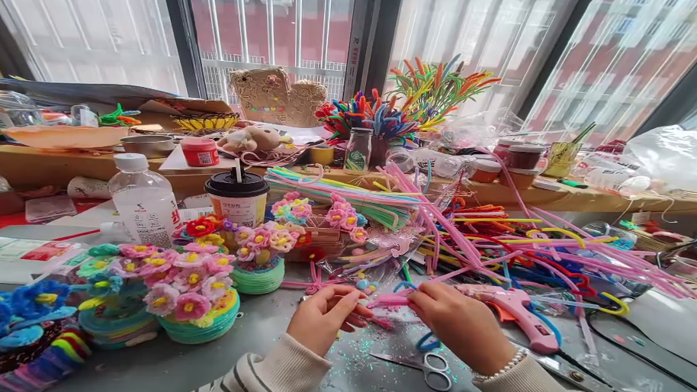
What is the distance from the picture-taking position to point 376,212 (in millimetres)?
418

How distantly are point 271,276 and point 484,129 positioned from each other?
2.553 ft

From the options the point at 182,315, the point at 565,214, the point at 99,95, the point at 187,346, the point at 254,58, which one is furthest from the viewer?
the point at 254,58

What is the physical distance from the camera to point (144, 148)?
53.6cm

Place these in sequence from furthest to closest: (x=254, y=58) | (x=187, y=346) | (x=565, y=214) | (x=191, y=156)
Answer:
1. (x=254, y=58)
2. (x=565, y=214)
3. (x=191, y=156)
4. (x=187, y=346)

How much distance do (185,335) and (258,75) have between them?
112.7cm

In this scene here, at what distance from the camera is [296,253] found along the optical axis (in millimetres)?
408

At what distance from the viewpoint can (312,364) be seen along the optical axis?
0.182 metres

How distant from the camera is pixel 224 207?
33.9 centimetres

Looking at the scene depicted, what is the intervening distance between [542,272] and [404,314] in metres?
0.295

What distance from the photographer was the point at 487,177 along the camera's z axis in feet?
1.892

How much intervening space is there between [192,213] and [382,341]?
40.1 centimetres

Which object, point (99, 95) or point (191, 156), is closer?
point (191, 156)

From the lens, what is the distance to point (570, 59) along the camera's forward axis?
100.7 cm

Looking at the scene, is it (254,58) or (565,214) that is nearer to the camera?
(565,214)

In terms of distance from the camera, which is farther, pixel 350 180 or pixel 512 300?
pixel 350 180

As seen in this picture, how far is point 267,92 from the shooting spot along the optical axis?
1.016 metres

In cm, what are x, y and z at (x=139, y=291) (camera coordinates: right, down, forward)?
(-21.9, 13.4, 23.9)

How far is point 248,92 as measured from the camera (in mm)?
1007

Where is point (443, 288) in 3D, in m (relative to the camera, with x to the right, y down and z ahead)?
(0.106, 0.138, 0.266)

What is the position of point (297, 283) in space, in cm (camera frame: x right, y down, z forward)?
(-7.8, 17.7, 35.5)

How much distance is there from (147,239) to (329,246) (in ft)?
0.841

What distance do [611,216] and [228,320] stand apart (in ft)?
3.151
